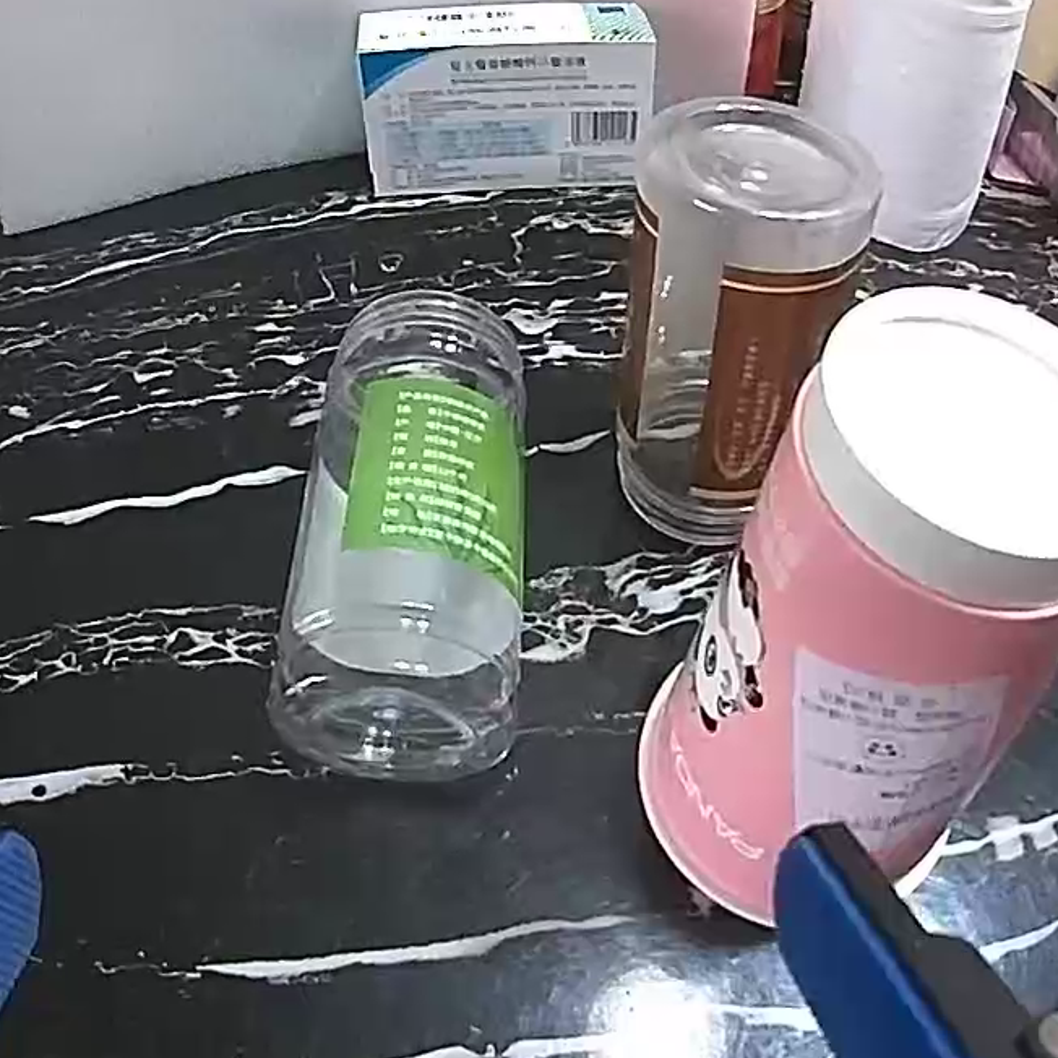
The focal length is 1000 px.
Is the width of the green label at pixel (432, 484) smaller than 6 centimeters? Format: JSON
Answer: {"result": true}
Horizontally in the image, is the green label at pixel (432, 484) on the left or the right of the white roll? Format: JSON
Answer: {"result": "left"}
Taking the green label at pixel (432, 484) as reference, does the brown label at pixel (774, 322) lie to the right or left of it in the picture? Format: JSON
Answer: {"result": "right"}
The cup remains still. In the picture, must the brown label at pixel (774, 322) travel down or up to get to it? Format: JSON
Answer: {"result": "down"}
